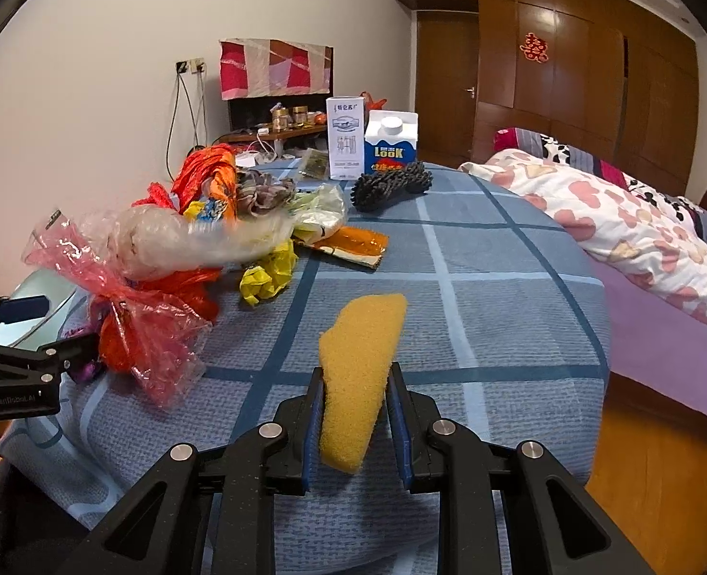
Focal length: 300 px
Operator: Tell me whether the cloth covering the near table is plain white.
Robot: No, it's blue and checked.
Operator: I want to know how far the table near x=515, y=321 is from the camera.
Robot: 0.180 m
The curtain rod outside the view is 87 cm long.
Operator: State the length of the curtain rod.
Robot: The curtain rod is 87 cm long.
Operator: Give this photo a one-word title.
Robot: Gripping
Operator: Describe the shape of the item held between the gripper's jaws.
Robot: A long, slightly curved block
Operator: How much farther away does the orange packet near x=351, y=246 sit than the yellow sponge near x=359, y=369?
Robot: 0.147 m
